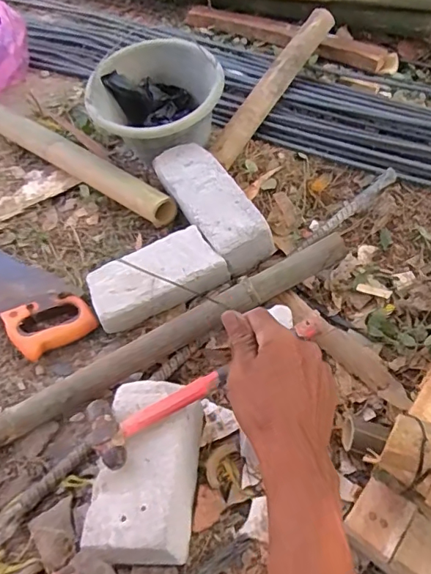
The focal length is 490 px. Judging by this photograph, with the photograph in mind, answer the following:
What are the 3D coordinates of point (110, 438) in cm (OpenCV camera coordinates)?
(-12.0, 17.6, 59.9)

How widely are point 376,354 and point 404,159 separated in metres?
0.448

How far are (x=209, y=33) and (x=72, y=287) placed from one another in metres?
0.879

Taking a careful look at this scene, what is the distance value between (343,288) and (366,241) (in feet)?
0.392

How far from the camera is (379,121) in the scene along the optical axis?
1.032 meters

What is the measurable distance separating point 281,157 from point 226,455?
0.610 metres

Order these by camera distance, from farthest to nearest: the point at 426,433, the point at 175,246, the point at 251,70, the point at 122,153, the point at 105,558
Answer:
the point at 251,70 > the point at 122,153 > the point at 175,246 > the point at 105,558 > the point at 426,433

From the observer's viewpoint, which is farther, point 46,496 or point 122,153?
point 122,153

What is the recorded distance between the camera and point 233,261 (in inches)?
32.27

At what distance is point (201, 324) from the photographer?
751 mm

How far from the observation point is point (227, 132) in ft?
3.345

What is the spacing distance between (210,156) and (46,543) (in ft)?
2.110

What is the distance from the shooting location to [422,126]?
1.002 metres

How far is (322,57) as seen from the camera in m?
1.180

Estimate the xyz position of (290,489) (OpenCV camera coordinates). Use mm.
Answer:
(53, 139, 343)

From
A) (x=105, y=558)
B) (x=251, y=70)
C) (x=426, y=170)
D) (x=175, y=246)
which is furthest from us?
(x=251, y=70)

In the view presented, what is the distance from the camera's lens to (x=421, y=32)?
109.6cm

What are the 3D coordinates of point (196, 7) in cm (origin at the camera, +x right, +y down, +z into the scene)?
(-5.4, -82.3, 142.2)

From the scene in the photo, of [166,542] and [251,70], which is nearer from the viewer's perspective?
[166,542]

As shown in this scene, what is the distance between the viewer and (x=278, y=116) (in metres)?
1.064

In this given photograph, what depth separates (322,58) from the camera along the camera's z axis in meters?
1.180

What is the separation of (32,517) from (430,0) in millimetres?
1218

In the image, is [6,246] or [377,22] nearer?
[6,246]
